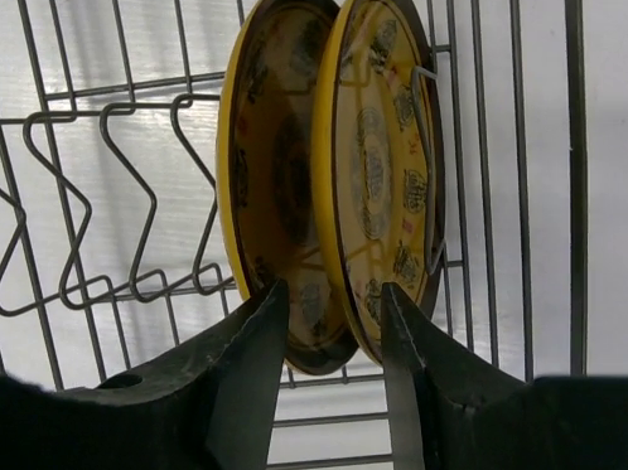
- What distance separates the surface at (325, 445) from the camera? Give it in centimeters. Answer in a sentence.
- The depth of the surface at (325, 445) is 31.1 cm.
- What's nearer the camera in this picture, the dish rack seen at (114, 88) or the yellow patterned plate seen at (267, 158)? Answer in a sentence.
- Between the dish rack seen at (114, 88) and the yellow patterned plate seen at (267, 158), the one that comes first in depth is the yellow patterned plate.
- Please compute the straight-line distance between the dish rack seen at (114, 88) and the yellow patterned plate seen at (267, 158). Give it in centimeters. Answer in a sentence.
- The segment joining the dish rack seen at (114, 88) and the yellow patterned plate seen at (267, 158) has a length of 16.0 cm.
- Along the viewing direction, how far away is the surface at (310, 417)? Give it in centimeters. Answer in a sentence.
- The depth of the surface at (310, 417) is 30.8 cm.
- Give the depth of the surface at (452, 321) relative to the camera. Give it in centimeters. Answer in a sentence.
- The surface at (452, 321) has a depth from the camera of 28.5 cm.
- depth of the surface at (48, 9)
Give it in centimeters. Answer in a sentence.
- The depth at the surface at (48, 9) is 27.0 cm.
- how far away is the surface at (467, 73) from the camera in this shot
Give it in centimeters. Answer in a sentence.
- The camera sees the surface at (467, 73) at a depth of 25.6 cm.
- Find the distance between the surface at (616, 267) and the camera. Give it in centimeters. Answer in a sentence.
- The distance from the camera to the surface at (616, 267) is 27.0 cm.
